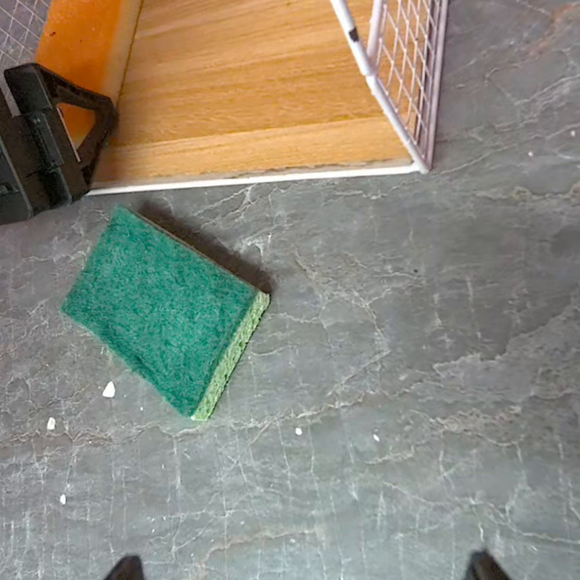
Should a rope on the green sponge be pulled rightwards to centre it in the frame? yes
Right or left: which direction should I push the green sponge to close its gap with the photo's centre line? right
